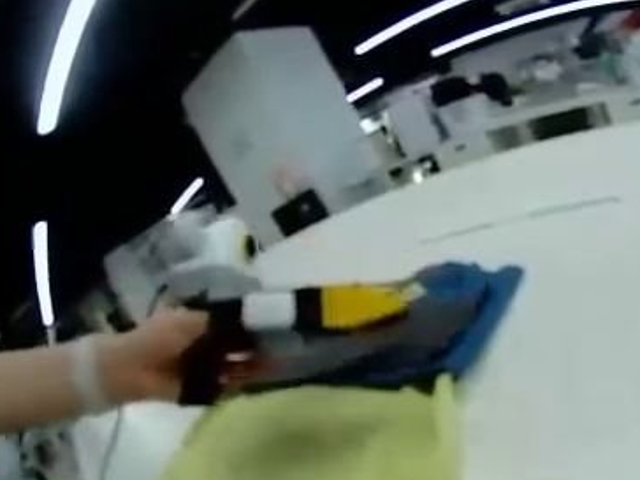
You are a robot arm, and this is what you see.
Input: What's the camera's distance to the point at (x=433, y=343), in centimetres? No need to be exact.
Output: 25cm
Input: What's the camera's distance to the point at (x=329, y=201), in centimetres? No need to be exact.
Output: 302cm
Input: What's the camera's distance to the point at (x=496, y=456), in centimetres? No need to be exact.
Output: 15cm
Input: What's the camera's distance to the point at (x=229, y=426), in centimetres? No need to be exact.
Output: 34cm
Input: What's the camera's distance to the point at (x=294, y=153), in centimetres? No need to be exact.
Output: 298cm
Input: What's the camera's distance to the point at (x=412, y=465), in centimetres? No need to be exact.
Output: 17cm
